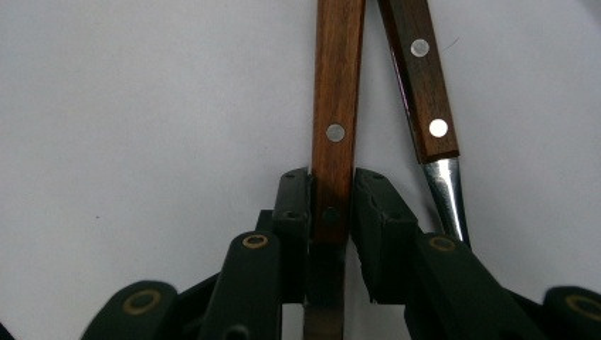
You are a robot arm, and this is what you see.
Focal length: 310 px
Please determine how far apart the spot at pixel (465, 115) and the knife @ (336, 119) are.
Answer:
Roughly 5.4 centimeters
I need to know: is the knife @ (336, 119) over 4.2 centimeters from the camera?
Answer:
Yes
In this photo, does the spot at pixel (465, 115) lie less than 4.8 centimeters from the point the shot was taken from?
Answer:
No
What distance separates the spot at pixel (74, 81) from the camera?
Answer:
Roughly 11.1 centimeters
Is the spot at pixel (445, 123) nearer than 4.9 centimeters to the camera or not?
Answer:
No
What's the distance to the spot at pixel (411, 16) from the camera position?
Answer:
Roughly 9.9 centimeters
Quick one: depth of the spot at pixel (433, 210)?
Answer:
Roughly 11.0 centimeters
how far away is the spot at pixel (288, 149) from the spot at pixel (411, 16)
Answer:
Roughly 5.9 centimeters
